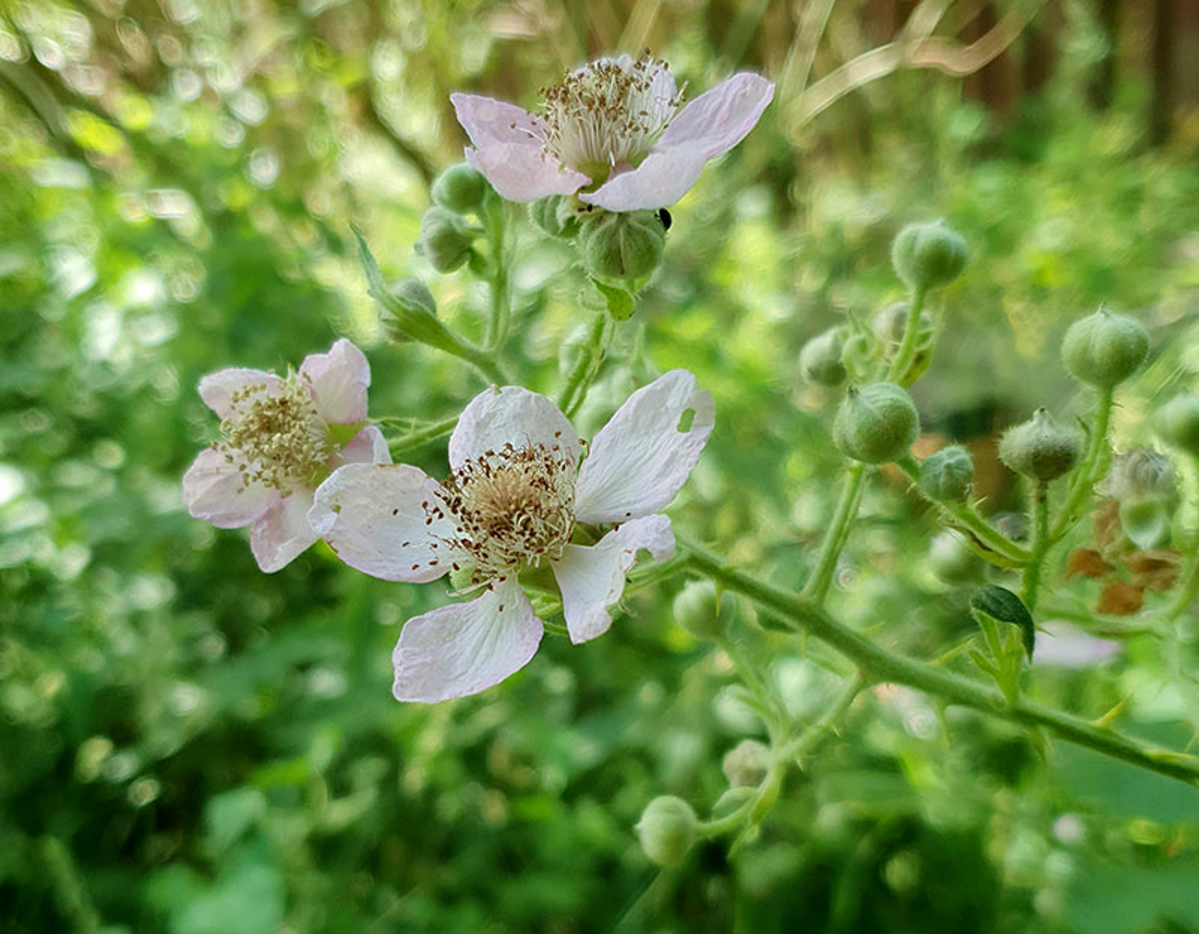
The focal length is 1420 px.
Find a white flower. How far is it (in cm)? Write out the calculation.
Position in the image: (516, 523)
Opposite edges: (384, 577), (714, 410)
Span in the image = √((714 − 384)² + (577 − 410)²) = 370 px
Physical span ≈ 2.7 cm
Distance = focal length × physical span ÷ span in the image = 1420 × 2.7 ÷ 370 = 10.4 cm
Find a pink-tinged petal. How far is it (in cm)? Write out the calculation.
Position in the image: (645, 450)
Opposite edges: (588, 520), (697, 387)
Span in the image = √((697 − 588)² + (520 − 387)²) = 172 px
Physical span ≈ 1.2 cm
Distance = focal length × physical span ÷ span in the image = 1420 × 1.2 ÷ 172 = 9.9 cm
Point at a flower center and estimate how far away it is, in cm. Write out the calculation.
Position in the image: (511, 508)
Opposite edges: (462, 550), (570, 455)
Span in the image = √((570 − 462)² + (550 − 455)²) = 144 px
Physical span ≈ 1.1 cm
Distance = focal length × physical span ÷ span in the image = 1420 × 1.1 ÷ 144 = 10.8 cm
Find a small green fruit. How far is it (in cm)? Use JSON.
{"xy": [622, 245], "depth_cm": 10.1}
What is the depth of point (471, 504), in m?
0.110
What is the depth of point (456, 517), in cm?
11.0
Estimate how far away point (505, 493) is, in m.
0.109
